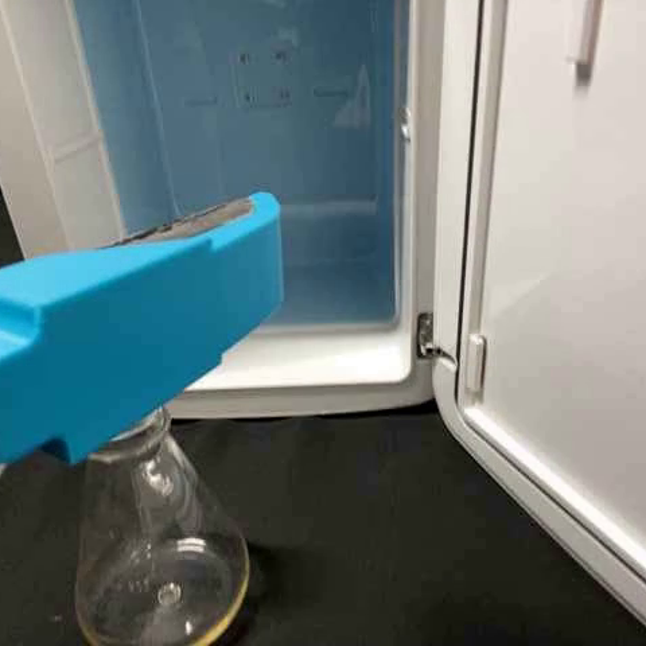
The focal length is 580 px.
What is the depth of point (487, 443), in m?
0.34
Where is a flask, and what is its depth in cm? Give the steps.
Location: (159, 552)
Opposite edges: (80, 526), (237, 526)
Span in pixels = 237 - 80 = 157 px
Physical span ≈ 7.4 cm
Distance from the camera = focal length · physical span / span in pixels = 580 · 7.4 / 157 = 27.3 cm
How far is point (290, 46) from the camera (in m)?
0.48
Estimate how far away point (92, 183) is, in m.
0.40
